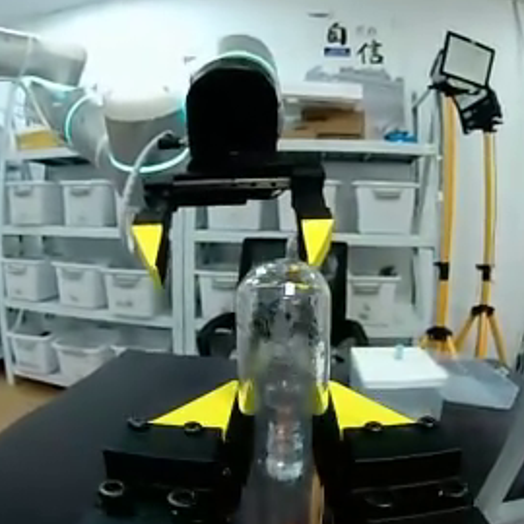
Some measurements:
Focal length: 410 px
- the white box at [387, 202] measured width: 0.26 m
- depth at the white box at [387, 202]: 1.77 m
